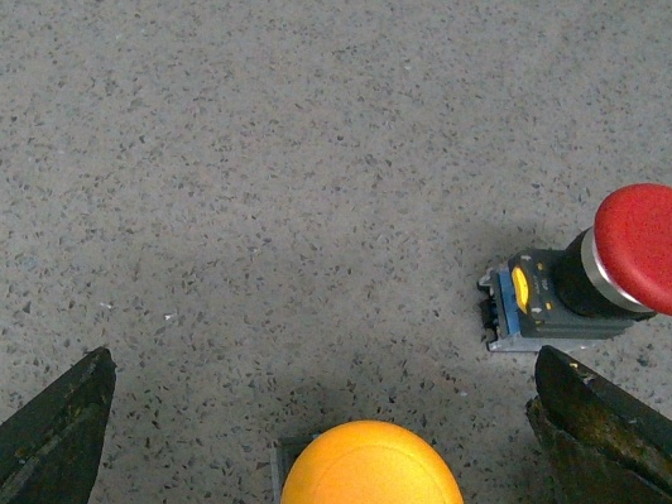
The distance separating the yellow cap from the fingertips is 2.7 centimetres.
